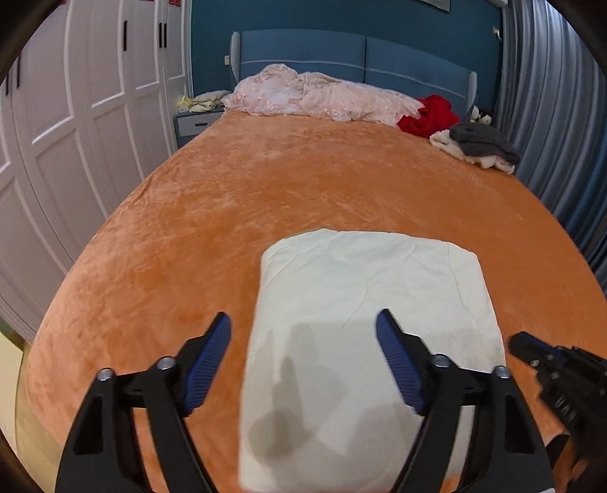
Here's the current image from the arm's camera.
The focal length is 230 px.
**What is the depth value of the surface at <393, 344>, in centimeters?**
Approximately 8.8 cm

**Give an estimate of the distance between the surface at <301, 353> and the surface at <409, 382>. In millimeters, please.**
Approximately 118 mm

